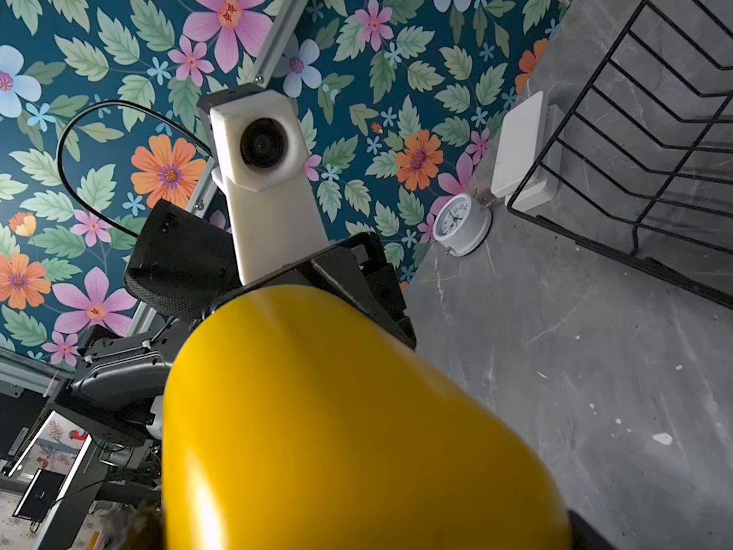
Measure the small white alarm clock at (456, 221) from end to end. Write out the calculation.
Physical size ≈ 8.3 cm
Opposite edges: (441, 210), (481, 241)
Apparent size = sqrt((481 - 441)^2 + (241 - 210)^2) = 51 px
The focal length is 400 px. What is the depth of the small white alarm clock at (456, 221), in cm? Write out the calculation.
Depth = focal length * physical size / apparent size = 400 * 8.3 / 51 = 65.1 cm
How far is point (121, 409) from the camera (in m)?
0.439
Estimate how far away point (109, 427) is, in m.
0.440
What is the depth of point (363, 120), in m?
0.727
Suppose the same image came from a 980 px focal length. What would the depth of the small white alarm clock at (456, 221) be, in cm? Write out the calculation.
Depth = focal length * physical size / apparent size = 980 * 8.3 / 51 = 159.5 cm
